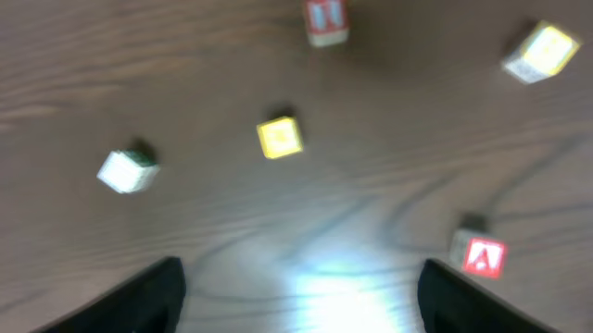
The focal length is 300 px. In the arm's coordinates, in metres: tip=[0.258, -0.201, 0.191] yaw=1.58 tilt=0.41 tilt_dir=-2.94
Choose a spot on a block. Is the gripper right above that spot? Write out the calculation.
Block: at (538, 59)
Spot straight below the gripper: (314, 191)
Offset right in the picture ≈ 0.180 m
Offset up in the picture ≈ 0.114 m
Picture right, in the arm's axes = (cos(yaw), sin(yaw)) = (cos(1.58), sin(1.58)) = (-0.009, 1.000)
Picture up, in the arm's axes = (-sin(yaw), cos(yaw)) = (-1.000, -0.009)
Move = offset right · picture right + offset up · picture up = 0.180 · (-0.009, 1.000) + 0.114 · (-1.000, -0.009) = (-0.116, 0.179) m
Goal = tip + move = (0.258, -0.201) + (-0.116, 0.179) = (0.142, -0.022) m
Length of the move = √((-0.116)² + 0.179²) = 0.213 m
Lined up (within 0.02 m)? 0.213 ≥ 0.02, so no
